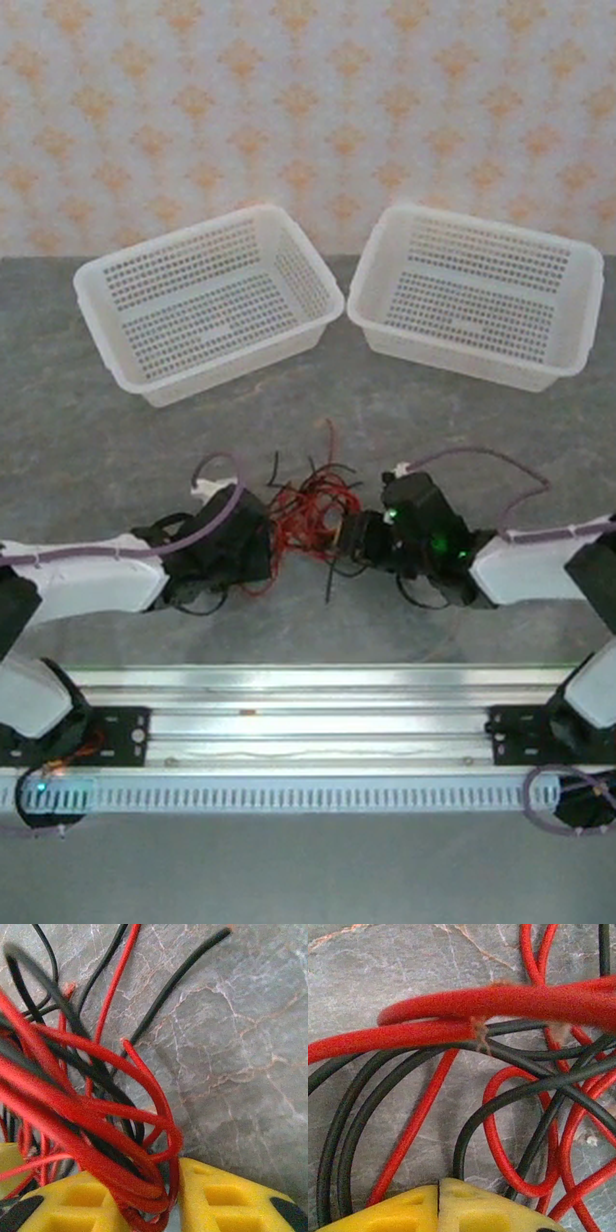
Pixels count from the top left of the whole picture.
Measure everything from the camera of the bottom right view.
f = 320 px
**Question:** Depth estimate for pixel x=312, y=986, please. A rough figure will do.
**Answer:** 8 cm

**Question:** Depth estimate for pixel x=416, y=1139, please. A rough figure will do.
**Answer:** 9 cm

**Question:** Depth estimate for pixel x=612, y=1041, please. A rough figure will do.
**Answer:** 10 cm

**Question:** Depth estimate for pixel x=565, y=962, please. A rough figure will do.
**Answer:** 11 cm

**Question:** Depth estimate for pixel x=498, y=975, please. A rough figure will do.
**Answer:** 10 cm

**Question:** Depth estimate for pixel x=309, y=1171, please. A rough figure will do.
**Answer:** 8 cm

